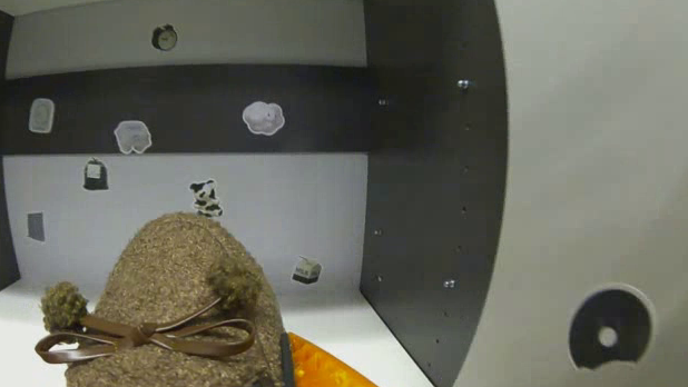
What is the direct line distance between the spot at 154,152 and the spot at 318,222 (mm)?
225mm
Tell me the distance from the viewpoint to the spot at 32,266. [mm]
346mm
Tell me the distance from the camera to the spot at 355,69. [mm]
416mm
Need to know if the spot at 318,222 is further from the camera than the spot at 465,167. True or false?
true
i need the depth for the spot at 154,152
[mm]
371mm
